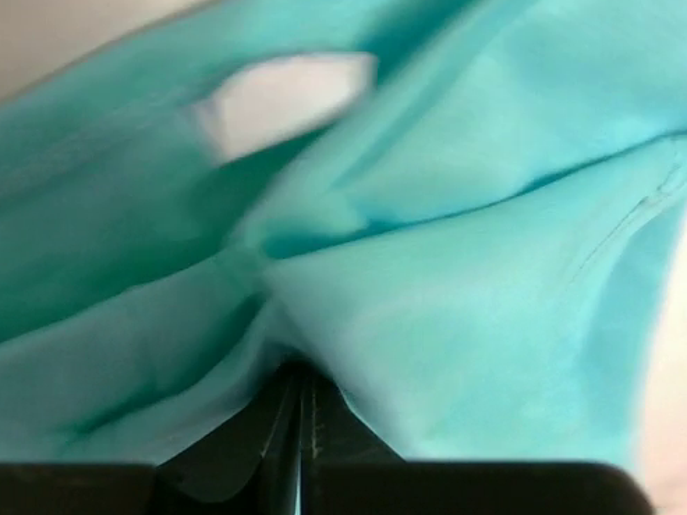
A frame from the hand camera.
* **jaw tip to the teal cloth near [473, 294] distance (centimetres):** 5.5
